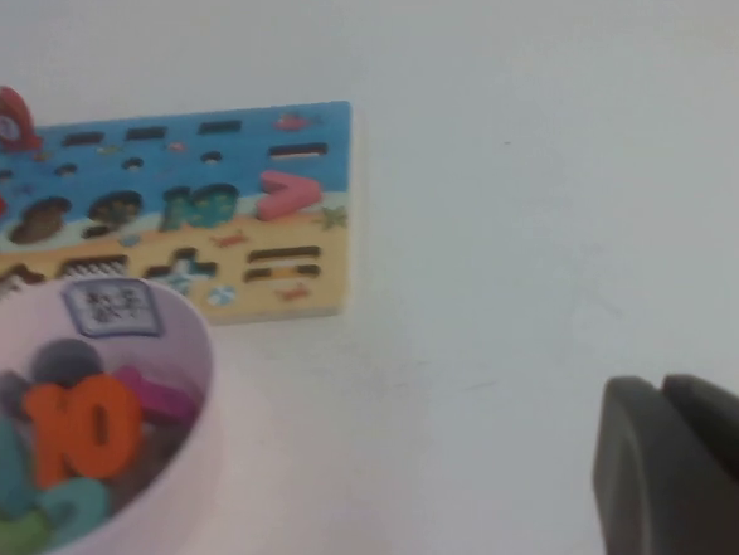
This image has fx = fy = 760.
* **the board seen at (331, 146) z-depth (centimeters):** 42
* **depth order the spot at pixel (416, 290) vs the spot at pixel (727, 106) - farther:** spot at pixel (727, 106)
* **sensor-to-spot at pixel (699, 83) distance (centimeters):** 43
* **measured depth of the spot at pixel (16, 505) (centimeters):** 26
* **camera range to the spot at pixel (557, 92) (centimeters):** 45
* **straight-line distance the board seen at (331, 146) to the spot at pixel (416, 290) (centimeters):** 13
